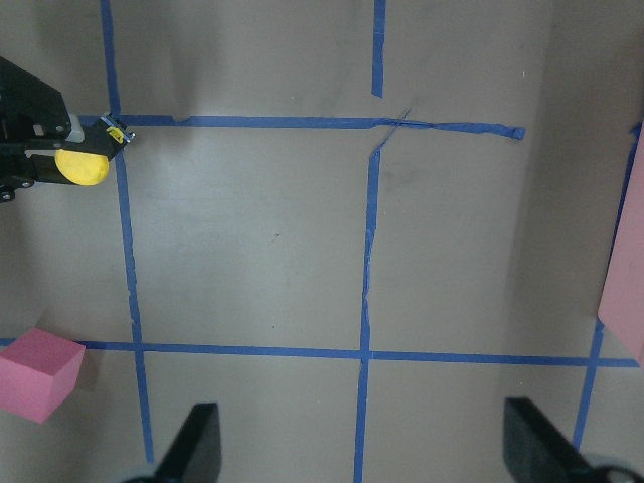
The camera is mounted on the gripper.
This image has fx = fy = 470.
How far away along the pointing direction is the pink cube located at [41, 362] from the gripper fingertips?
Approximately 291 mm.

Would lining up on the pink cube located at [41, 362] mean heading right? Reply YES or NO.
NO

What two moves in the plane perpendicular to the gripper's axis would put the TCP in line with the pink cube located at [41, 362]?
295 mm left and 92 mm down.

